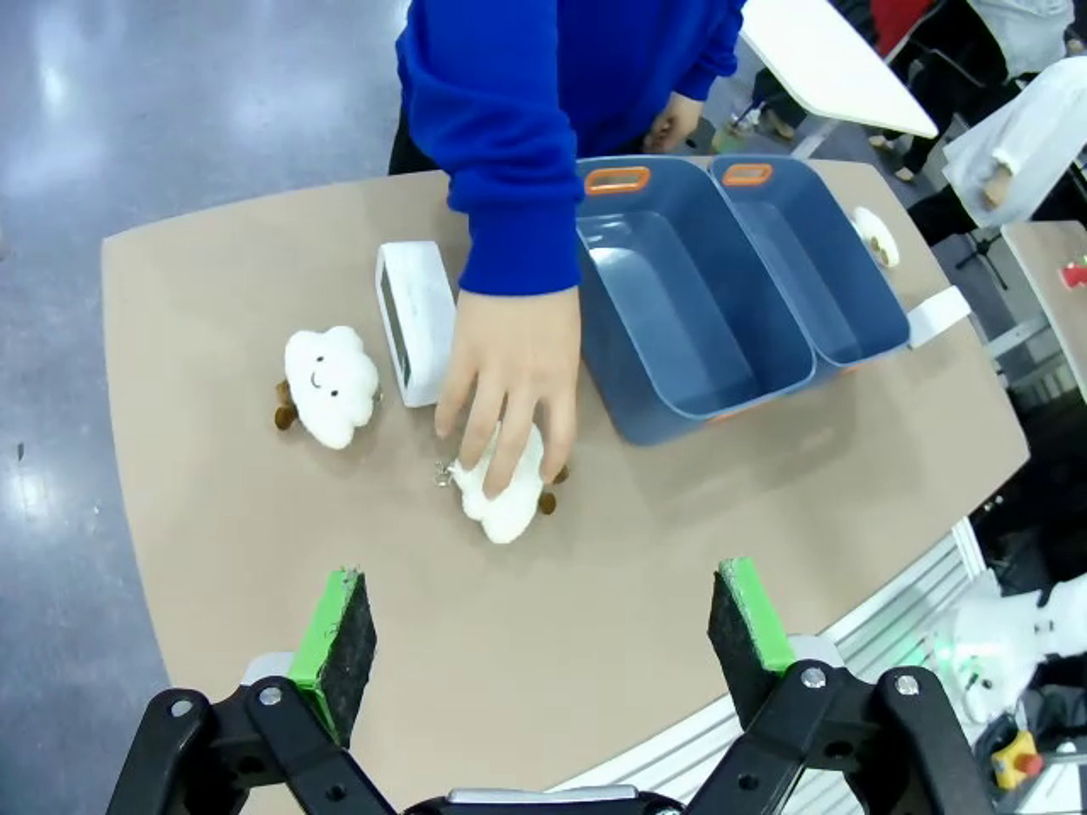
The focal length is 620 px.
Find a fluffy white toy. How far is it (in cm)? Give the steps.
Pixel: (333, 382)
Edge pixels: (288, 394), (378, 382)
Size in pixels = sqrt((378 - 288)**2 + (394 - 382)**2) = 91 px
True size ~ 7.2 cm
Distance from the camera = focal length * true size / size in pixels = 620 * 7.2 / 91 = 49.1 cm
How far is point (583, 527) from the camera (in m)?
0.526
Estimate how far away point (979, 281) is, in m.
2.719
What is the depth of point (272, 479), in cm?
45.8
